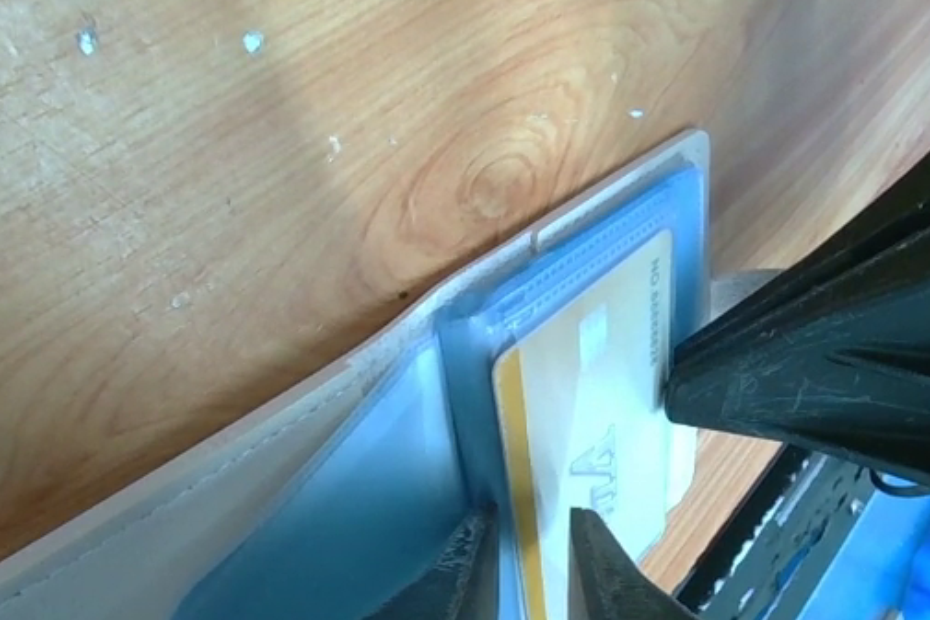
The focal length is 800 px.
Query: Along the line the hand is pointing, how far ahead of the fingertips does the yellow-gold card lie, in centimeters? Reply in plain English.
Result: 2.2 cm forward.
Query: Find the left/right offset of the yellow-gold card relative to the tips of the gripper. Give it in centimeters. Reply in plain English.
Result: 0.8 cm right or so.
